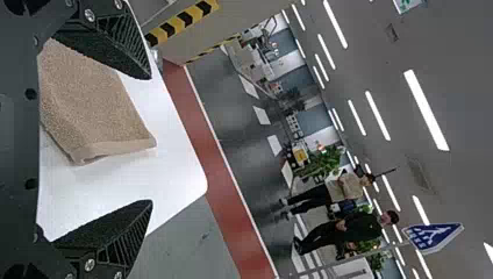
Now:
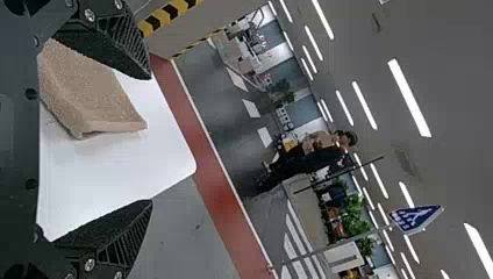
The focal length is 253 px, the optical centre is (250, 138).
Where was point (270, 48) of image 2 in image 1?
[282, 55]
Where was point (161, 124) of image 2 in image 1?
[171, 140]
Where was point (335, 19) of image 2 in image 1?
[349, 28]
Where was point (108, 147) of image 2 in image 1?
[113, 169]
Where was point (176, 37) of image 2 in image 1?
[189, 44]
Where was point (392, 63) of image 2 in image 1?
[408, 73]
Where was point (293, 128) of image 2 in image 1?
[303, 136]
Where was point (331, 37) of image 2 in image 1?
[345, 46]
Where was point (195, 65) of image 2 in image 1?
[209, 72]
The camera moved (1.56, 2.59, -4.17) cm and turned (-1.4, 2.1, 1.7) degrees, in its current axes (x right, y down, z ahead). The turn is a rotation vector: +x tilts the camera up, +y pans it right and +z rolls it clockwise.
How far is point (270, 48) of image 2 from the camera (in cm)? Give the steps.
In image 1: (282, 55)
Lens distortion: small
Corrected for the turn = (282, 55) rotated by (1.4, -2.1, -1.7) degrees = (270, 48)
Shift in x = 270 - 270 = 0 px, too small to triangulate
Estimated depth ≈ 1260.1 cm
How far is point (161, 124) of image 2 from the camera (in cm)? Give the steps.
In image 1: (171, 140)
Lens distortion: small
Corrected for the turn = (171, 140) rotated by (1.4, -2.1, -1.7) degrees = (161, 136)
Shift in y = 136 - 124 = 12 px
Pixels from centre = 136 - 138 = -2 px
Depth = (focal length × move down - pixels from centre × move ahead) / shift = (253 × 2.59 - (-2) × (-4.17)) / 12 = (655.27 - 8.34) / 12 = 646.93 / 12 = 53.9 cm
